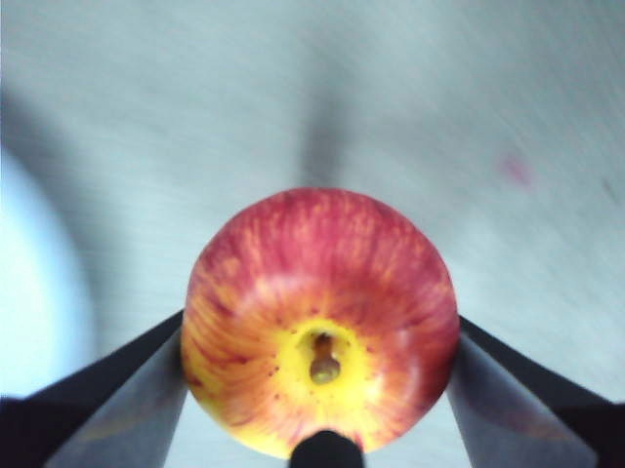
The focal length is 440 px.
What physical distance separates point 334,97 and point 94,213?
12.1 centimetres

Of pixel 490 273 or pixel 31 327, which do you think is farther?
pixel 31 327

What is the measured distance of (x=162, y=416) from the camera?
0.10 m

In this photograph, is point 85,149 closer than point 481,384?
No

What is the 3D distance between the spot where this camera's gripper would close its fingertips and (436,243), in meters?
0.08

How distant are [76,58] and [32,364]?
0.489 feet

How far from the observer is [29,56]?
7.49 inches

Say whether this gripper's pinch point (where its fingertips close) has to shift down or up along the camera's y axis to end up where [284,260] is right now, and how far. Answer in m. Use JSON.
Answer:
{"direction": "up", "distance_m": 0.020}

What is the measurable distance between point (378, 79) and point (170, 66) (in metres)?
0.09

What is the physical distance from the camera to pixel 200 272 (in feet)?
0.32

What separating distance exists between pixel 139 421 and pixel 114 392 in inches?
0.54

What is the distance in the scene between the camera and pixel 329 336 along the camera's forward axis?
9.6cm

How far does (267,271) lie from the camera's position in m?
0.09

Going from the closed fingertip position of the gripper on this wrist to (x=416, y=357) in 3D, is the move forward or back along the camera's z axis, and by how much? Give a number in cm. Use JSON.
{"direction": "back", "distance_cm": 3.8}

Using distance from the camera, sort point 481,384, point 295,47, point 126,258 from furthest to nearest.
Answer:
point 126,258
point 295,47
point 481,384

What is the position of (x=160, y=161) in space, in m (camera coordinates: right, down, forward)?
(-0.071, -0.032, 0.195)

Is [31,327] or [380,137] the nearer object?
[380,137]

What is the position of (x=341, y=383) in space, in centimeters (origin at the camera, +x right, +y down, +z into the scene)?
(0.5, 3.3, 9.7)

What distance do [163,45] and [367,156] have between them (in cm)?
9.7

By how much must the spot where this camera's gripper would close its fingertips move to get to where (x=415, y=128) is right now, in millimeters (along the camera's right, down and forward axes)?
(40, -70, 50)

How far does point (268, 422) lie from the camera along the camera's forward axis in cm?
9.7

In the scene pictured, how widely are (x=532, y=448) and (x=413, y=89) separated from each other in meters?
0.14

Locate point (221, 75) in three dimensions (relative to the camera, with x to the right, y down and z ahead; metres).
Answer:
(-0.042, -0.066, 0.185)

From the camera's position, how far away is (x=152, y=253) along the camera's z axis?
204mm

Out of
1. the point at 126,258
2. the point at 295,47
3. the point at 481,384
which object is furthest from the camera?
the point at 126,258

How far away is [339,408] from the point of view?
0.10 m

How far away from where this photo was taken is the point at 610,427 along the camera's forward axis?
0.07m
